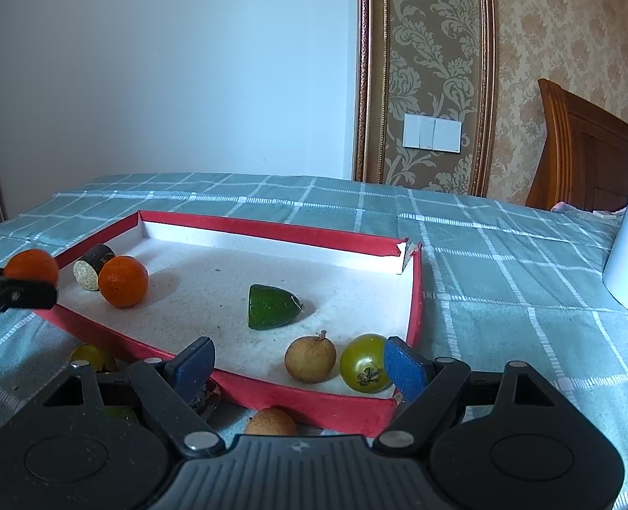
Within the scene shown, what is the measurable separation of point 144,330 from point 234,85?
764mm

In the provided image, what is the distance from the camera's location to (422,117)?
0.777 m

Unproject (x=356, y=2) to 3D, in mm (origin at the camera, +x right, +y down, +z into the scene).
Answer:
(113, -628, 644)

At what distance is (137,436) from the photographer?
50 millimetres

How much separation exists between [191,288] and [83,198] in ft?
1.482

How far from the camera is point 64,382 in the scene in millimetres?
64

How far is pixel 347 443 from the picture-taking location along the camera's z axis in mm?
55

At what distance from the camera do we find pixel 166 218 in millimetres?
354

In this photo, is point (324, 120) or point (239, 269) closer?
point (239, 269)

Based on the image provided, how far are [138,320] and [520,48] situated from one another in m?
1.175

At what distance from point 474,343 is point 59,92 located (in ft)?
3.828

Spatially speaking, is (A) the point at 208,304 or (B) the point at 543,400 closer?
(B) the point at 543,400

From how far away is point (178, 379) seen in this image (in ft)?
0.297

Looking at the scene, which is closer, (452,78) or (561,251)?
(561,251)

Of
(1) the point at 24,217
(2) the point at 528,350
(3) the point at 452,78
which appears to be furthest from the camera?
(3) the point at 452,78

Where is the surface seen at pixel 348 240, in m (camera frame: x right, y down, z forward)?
(0.032, -0.014, 0.310)

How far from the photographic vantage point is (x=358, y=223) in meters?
0.430

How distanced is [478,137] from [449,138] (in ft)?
0.321

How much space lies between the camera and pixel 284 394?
5.76 inches

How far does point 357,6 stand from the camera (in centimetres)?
64.0

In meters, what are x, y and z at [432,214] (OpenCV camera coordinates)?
(0.177, -0.061, 0.473)

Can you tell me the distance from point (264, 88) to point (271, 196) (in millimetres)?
448

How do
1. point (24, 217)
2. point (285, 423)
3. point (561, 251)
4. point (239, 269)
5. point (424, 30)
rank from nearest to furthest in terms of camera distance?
point (285, 423), point (239, 269), point (561, 251), point (24, 217), point (424, 30)
